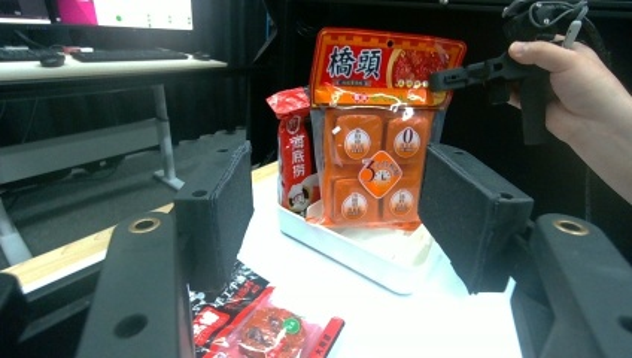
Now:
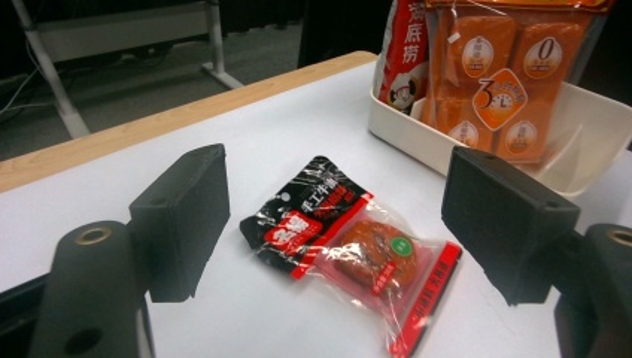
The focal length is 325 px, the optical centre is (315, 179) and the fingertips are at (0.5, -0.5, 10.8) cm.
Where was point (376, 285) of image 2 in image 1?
out of view
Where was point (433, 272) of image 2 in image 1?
[317, 344]
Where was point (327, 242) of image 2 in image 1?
[231, 330]
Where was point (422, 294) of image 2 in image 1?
out of view
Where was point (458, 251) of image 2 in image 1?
[341, 323]
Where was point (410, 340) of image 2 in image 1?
out of view
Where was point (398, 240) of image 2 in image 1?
[289, 321]
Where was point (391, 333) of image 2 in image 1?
out of view
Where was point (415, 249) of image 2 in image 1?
[303, 326]
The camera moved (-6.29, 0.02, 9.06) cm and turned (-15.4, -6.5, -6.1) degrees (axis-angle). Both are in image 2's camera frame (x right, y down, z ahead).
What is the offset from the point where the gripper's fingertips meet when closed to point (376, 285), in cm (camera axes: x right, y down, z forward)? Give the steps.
Same point in image 1: out of view, so can't triangulate
Depth by eye: about 22.8 cm
Right of the camera = (x - centre x) * depth / focal length = (376 - 315) * 22.8 / 325 = 4.3 cm
Down from the camera = (y - centre y) * depth / focal length = (285 - 179) * 22.8 / 325 = 7.4 cm
Offset = (right, down, depth) - fingertips = (4.3, 7.4, 22.8) - (0.5, -0.5, 10.8) = (3.8, 7.9, 12.0) cm
If I closed now, would that point be between the fingertips? no
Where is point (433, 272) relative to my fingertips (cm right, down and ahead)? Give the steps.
Same point in image 1: (317, 344)
Lens distortion: small
Corrected for the turn = (317, 344) rotated by (15.4, 6.5, 6.1) degrees = (341, 247)
Disparity in x = 341 - 433 = -92 px
Pixels from centre = 341 - 315 = 26 px
Depth = (focal length * move right - pixels from centre * move ahead) / disparity = (325 * (-6.29) - 26 * 9.06) / (-92) = (-2044.25 - 235.56) / (-92) = -2279.81 / (-92) = 24.8 cm
Right of the camera = (x - centre x) * depth / focal length = (433 - 315) * 24.8 / 325 = 9.0 cm
Down from the camera = (y - centre y) * depth / focal length = (272 - 179) * 24.8 / 325 = 7.1 cm
Offset = (right, down, depth) - fingertips = (9.0, 7.1, 24.8) - (0.5, -0.5, 10.8) = (8.5, 7.6, 14.0) cm
If I closed now, would that point be between the fingertips? no
